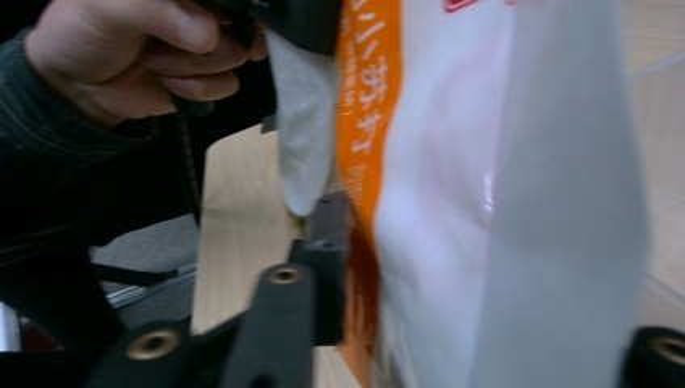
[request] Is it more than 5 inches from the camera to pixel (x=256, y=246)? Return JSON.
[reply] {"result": true}
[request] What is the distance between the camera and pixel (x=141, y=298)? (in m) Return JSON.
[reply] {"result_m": 1.252}
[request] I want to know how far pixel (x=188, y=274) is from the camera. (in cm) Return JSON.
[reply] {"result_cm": 129.2}
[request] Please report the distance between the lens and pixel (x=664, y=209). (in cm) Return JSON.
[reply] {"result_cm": 20.5}
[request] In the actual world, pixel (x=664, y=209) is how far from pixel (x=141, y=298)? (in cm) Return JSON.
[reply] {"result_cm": 143.4}
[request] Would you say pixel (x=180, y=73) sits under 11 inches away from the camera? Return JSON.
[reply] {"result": true}
